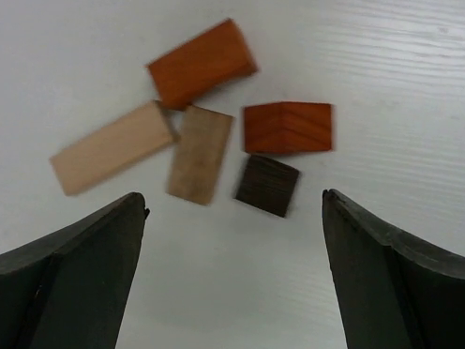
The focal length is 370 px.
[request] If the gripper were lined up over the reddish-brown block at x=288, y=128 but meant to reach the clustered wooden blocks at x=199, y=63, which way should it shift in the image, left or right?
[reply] Left
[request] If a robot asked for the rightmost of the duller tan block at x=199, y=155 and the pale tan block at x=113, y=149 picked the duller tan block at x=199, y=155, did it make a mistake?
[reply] No
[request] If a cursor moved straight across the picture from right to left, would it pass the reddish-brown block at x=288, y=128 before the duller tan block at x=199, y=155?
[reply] Yes
